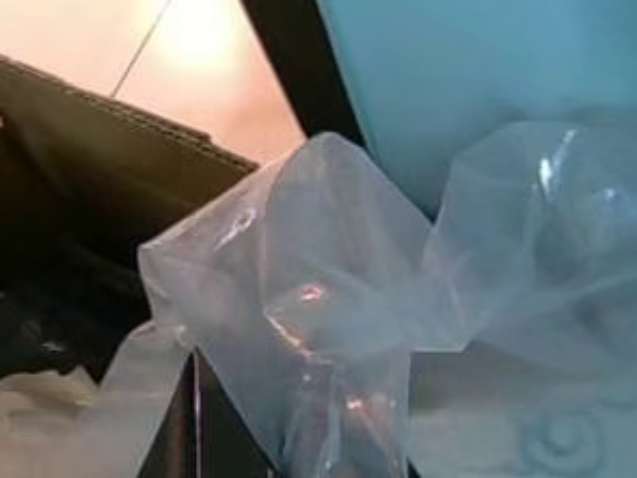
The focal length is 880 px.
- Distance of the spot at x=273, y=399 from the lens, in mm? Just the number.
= 92
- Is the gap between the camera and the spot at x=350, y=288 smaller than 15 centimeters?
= Yes.
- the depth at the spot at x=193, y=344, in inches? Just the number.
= 3.9
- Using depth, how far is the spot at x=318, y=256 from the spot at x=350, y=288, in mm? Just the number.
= 6
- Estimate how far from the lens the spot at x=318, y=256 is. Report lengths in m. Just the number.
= 0.109
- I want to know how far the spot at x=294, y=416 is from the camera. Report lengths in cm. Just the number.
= 8.9
